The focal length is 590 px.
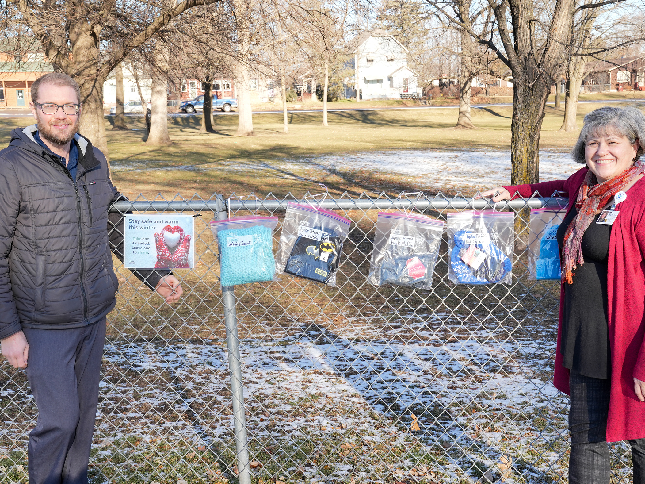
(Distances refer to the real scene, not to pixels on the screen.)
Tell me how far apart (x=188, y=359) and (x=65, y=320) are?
267 centimetres

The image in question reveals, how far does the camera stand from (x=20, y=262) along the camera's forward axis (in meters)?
2.38

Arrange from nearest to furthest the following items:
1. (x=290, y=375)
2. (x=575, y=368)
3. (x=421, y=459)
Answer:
(x=575, y=368)
(x=421, y=459)
(x=290, y=375)

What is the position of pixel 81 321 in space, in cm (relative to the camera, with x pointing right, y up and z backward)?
(-101, -33, -249)

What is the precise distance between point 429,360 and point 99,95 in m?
8.65

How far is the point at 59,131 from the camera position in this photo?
2.42 m

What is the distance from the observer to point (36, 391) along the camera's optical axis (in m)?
2.41

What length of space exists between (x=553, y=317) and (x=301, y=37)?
7.92 m

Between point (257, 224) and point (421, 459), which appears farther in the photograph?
point (421, 459)

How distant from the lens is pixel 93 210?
8.38ft

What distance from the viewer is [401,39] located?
701 inches

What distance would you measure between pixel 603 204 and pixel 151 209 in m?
2.06

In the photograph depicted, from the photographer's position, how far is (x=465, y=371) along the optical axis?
468cm

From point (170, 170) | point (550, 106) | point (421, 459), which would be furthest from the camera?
point (550, 106)

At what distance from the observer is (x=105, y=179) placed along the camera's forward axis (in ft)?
8.86

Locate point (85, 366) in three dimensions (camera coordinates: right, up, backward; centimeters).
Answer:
(-104, -55, -261)

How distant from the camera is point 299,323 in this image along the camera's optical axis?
609 centimetres

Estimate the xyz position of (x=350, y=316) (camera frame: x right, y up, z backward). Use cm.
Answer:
(30, -79, -629)

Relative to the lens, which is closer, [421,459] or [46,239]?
[46,239]

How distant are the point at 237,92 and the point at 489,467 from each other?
109ft

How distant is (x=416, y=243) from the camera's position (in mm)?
2864

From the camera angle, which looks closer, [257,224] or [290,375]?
[257,224]

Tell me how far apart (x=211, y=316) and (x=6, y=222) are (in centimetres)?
408
